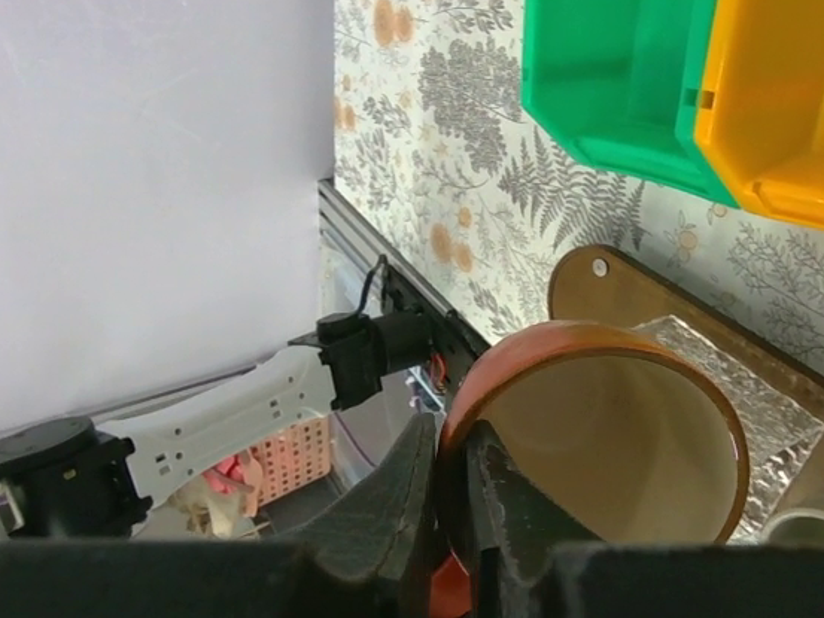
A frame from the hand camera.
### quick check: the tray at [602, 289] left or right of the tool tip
right

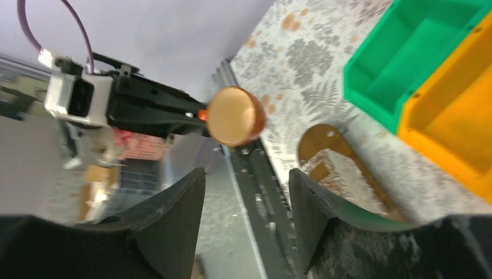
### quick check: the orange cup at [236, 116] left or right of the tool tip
left

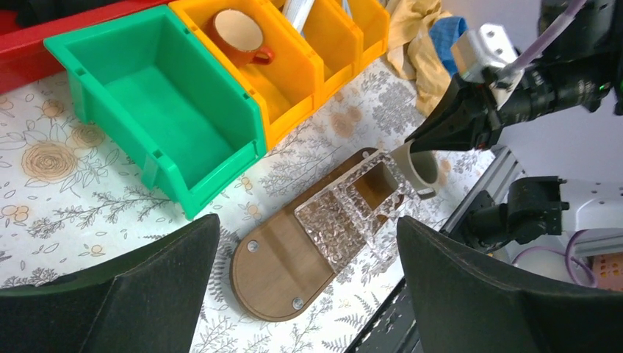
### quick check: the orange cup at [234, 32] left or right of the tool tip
left

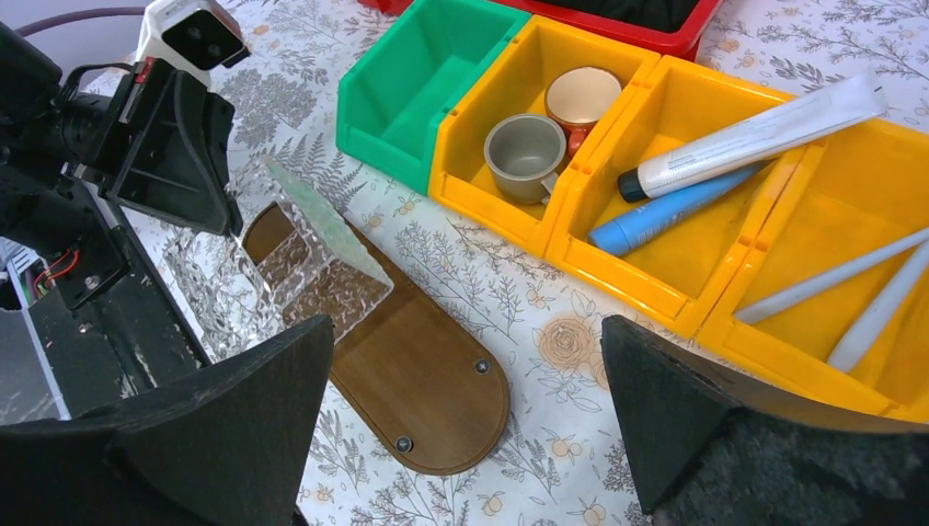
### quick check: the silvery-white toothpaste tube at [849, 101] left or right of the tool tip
right

